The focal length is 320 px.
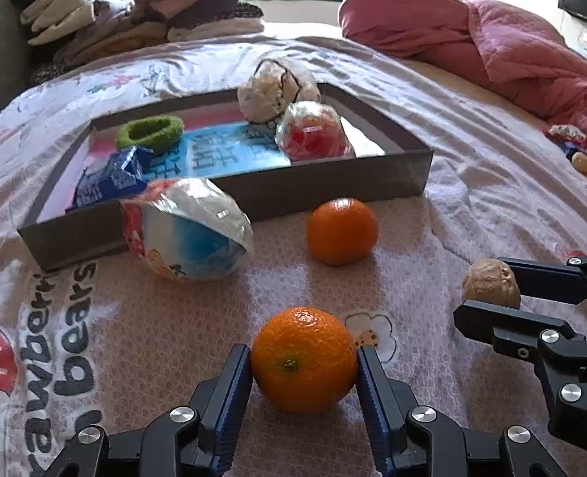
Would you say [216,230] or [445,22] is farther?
[445,22]

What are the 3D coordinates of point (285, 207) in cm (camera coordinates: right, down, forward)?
(-0.5, -2.0, 20.8)

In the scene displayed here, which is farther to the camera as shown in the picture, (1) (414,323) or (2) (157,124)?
(2) (157,124)

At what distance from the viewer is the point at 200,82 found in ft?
1.566

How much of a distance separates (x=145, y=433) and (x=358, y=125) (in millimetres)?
322

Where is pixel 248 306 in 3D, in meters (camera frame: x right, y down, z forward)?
(-0.022, 0.033, 0.152)

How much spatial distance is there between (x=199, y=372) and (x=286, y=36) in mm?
936

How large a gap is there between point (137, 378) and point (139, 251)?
0.192ft

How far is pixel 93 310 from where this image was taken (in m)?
0.146

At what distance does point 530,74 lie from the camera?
48.7 cm

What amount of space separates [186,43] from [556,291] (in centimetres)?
97.8

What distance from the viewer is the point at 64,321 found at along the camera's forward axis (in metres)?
0.140

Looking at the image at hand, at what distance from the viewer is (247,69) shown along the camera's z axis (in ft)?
1.765

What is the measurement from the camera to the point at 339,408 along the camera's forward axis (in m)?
0.117

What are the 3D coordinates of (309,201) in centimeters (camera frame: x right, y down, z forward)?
(1.0, -2.4, 21.1)

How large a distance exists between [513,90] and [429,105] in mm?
374

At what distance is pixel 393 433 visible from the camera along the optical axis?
6.5 cm

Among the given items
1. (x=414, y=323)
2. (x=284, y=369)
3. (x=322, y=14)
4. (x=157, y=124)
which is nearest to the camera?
(x=284, y=369)

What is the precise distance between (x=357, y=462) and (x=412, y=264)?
0.375ft

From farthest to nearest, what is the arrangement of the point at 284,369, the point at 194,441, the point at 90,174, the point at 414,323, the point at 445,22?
the point at 445,22
the point at 90,174
the point at 414,323
the point at 284,369
the point at 194,441

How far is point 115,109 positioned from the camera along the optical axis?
0.406 m

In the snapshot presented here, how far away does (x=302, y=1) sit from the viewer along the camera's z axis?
2.316m
